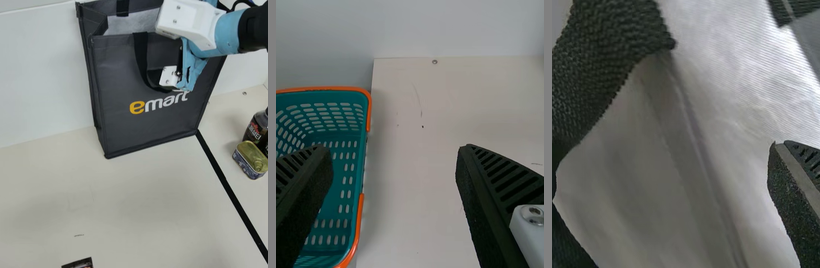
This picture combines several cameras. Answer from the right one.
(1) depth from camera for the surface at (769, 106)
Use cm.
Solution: 19.1 cm
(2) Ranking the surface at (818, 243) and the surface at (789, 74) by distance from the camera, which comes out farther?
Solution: the surface at (789, 74)
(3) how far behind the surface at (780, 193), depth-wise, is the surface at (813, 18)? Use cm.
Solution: 5.7 cm
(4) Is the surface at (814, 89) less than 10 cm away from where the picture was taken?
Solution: no
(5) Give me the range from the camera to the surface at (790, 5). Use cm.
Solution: 16.6 cm
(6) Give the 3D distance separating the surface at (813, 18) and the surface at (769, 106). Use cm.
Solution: 5.4 cm
